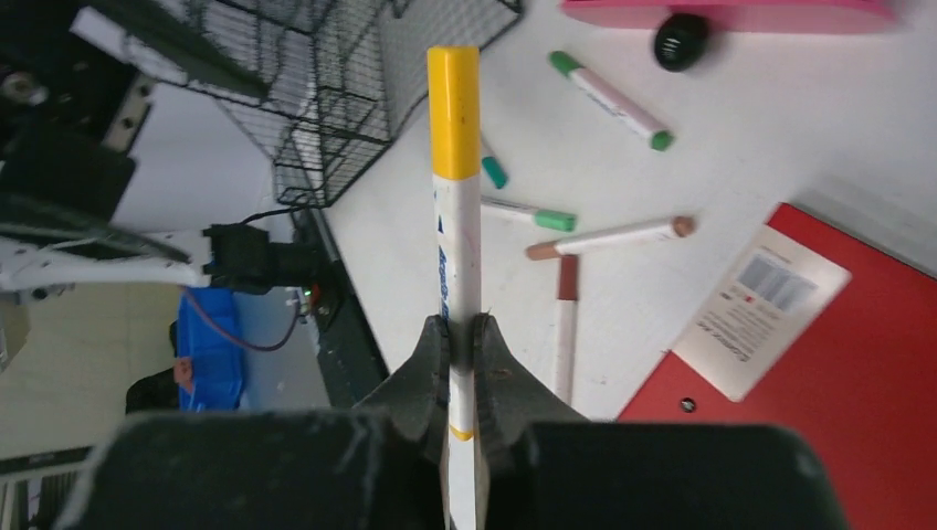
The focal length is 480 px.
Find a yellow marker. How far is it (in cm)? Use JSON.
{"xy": [453, 61], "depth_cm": 11.0}
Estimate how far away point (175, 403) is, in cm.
237.0
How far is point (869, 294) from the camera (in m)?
0.20
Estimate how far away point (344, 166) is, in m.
0.63
